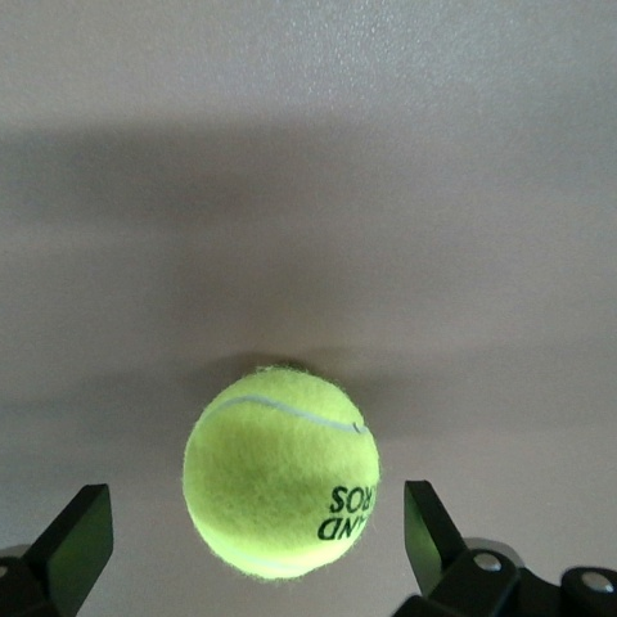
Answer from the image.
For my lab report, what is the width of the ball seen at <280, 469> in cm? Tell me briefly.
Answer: 6.5 cm or so.
